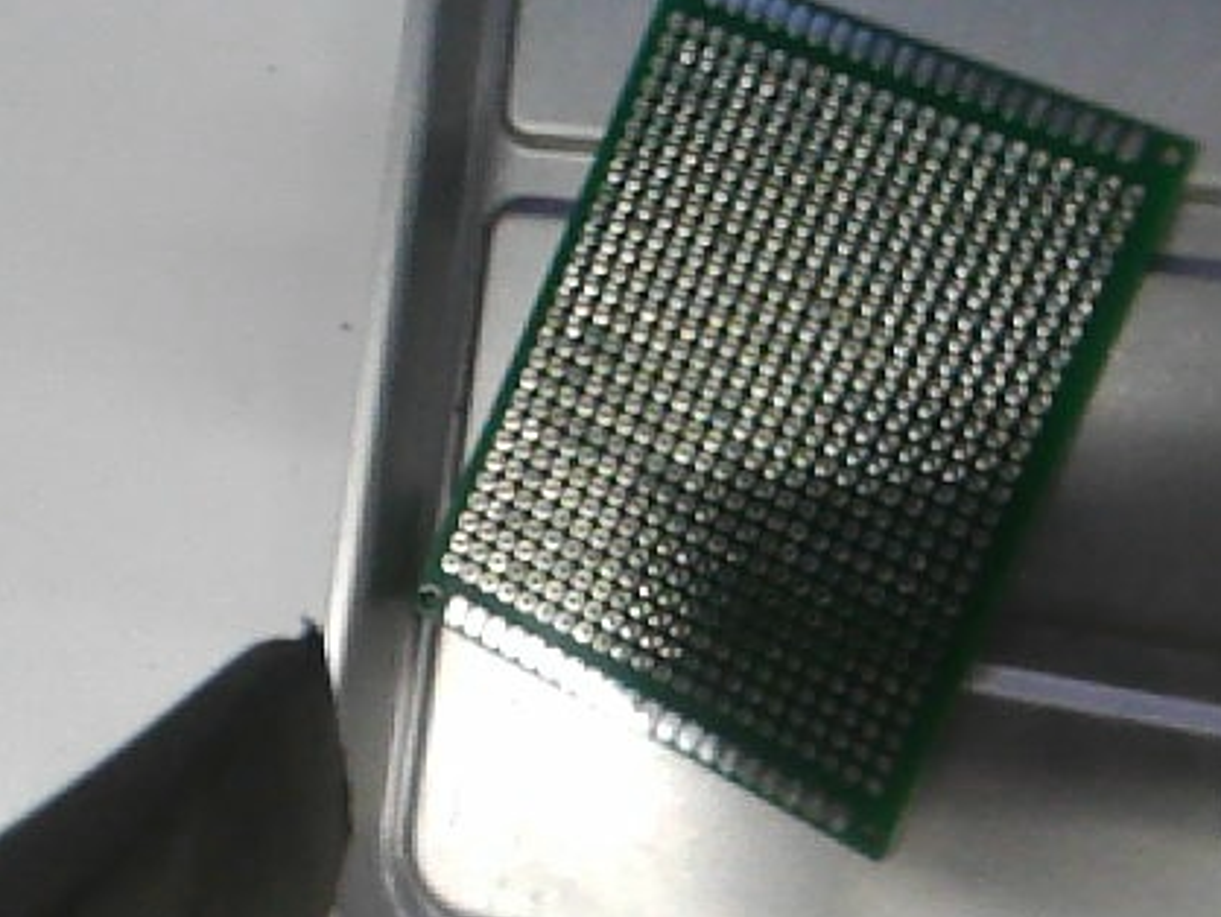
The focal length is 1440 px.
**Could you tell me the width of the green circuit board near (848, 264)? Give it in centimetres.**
approx. 6.0cm

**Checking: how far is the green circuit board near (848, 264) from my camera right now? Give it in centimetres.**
approx. 15.7cm

